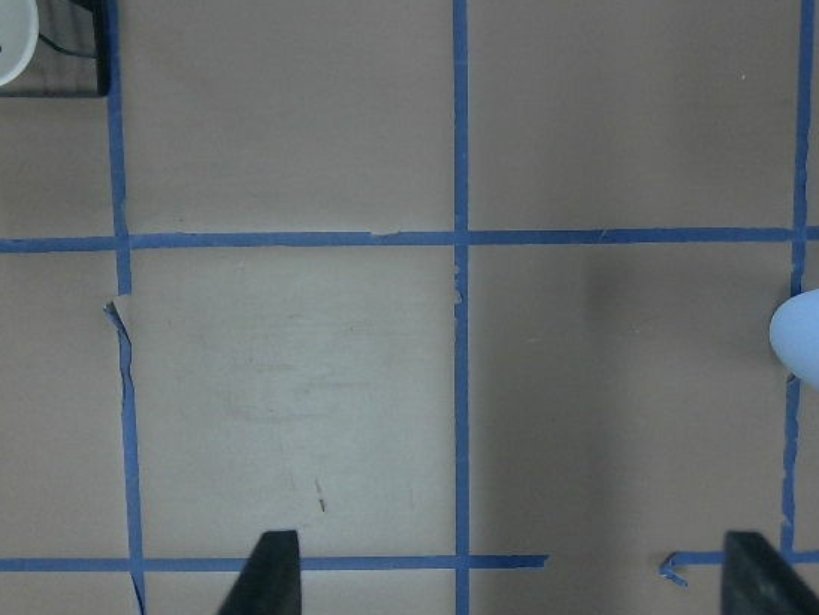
To grasp the cup near 815,340, the jaws have to slide right.
The along-axis distance from the fingertips to the cup near 815,340 works out to 0.26 m.
